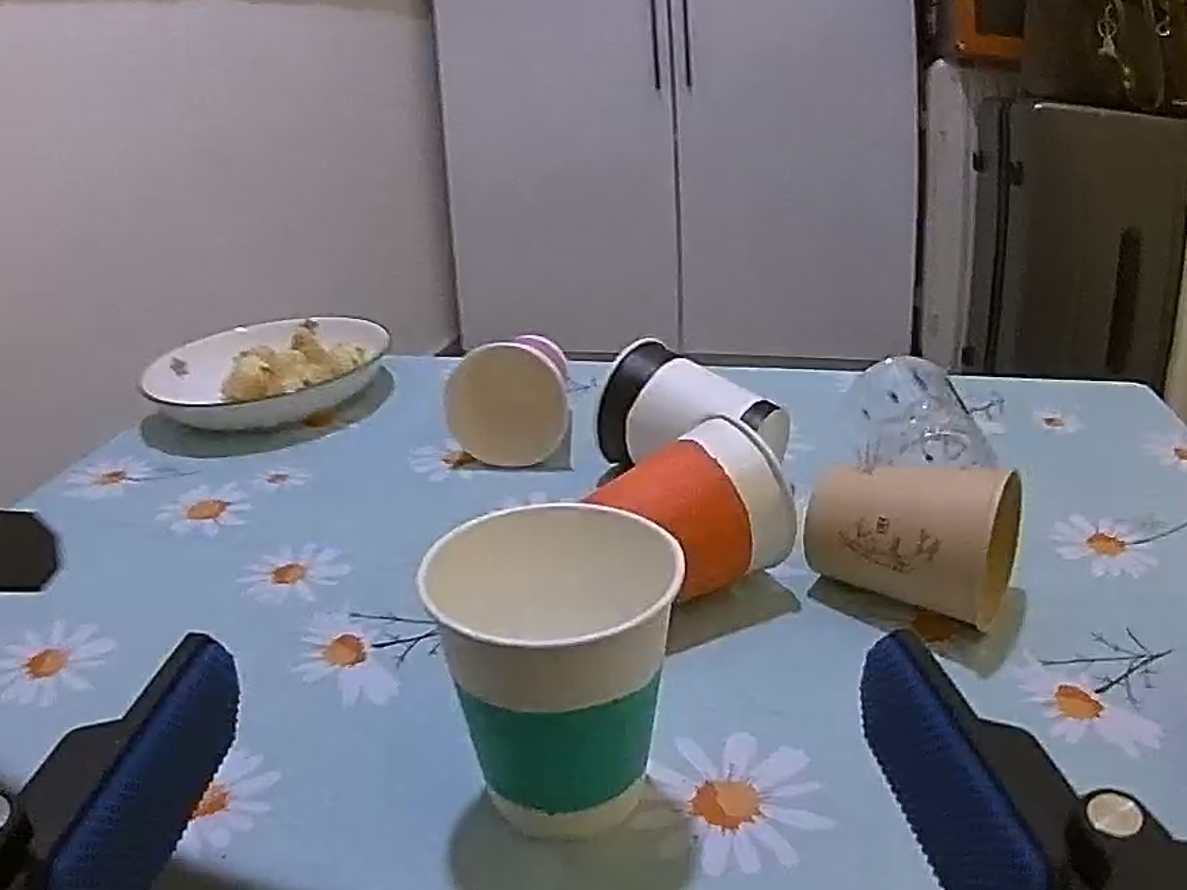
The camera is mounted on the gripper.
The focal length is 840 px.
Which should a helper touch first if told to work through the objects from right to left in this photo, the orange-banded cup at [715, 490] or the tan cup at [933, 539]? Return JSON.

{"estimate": "the tan cup"}

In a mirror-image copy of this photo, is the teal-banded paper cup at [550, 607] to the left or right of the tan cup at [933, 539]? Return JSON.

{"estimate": "right"}

